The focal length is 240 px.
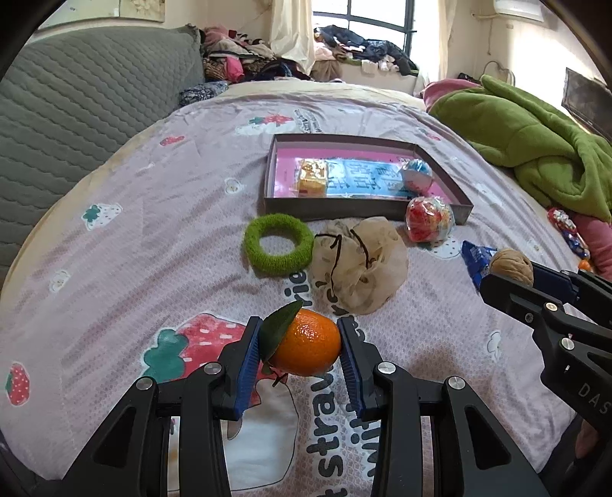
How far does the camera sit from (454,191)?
1.044ft

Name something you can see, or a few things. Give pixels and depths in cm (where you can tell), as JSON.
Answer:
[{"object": "shallow box", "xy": [344, 210], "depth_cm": 27.6}, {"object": "orange tangerine", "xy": [307, 342], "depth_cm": 9.4}, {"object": "green fuzzy ring", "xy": [277, 244]}, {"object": "walnut", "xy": [510, 264]}, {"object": "green blanket", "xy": [535, 148]}, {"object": "beige mesh pouch", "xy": [359, 264]}]

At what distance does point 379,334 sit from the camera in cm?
17.2

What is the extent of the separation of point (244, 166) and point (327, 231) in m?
0.22

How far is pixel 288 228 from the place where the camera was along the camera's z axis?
0.26 m

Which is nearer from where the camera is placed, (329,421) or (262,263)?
(329,421)

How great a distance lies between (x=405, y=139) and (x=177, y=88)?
3.824 ft

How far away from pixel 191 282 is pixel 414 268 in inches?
8.74

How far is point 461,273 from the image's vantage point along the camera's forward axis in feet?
0.73

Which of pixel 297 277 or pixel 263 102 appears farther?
pixel 263 102

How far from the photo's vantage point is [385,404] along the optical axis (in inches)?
2.52

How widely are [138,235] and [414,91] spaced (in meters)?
3.21

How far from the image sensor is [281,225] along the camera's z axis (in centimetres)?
25.5

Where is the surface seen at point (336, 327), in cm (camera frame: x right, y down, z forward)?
(1.6, 3.0, 10.8)

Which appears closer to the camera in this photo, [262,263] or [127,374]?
[127,374]

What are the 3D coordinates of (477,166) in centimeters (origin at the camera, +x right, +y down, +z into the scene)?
(45.0, -24.6, 44.6)

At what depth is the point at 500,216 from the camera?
12.12 inches

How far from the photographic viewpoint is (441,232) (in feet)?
0.77
